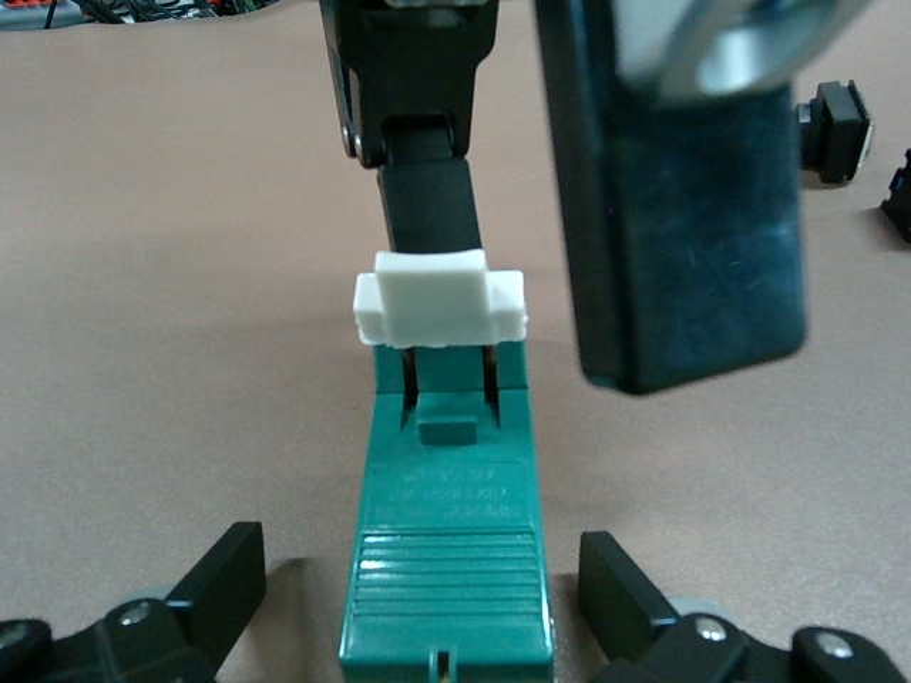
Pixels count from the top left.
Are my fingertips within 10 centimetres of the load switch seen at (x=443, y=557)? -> Yes.
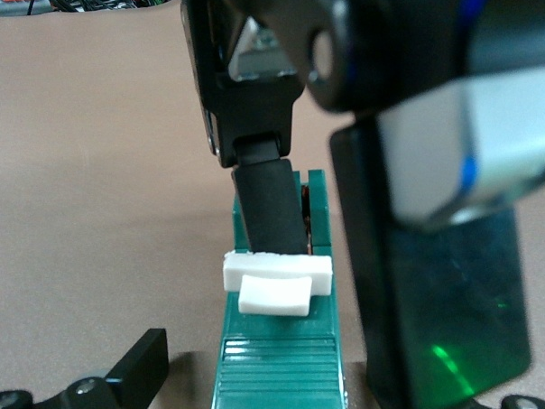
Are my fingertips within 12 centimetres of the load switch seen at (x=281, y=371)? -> Yes.
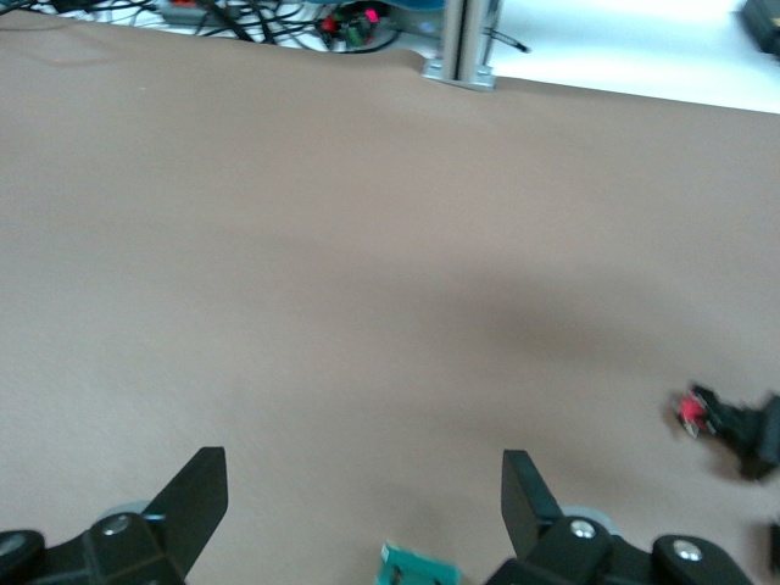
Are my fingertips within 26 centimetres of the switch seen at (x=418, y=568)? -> Yes.
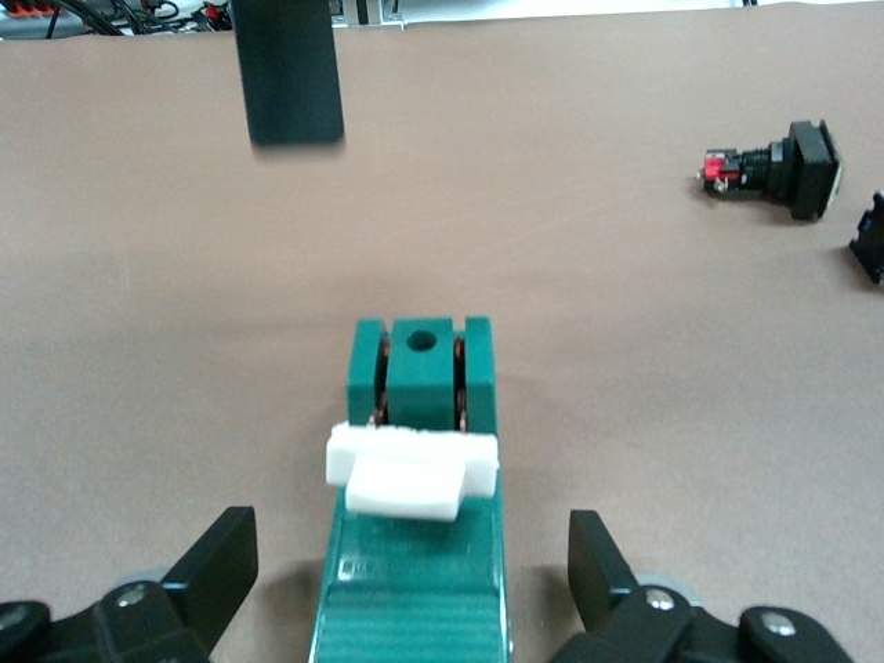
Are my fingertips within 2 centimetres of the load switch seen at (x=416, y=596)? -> No.
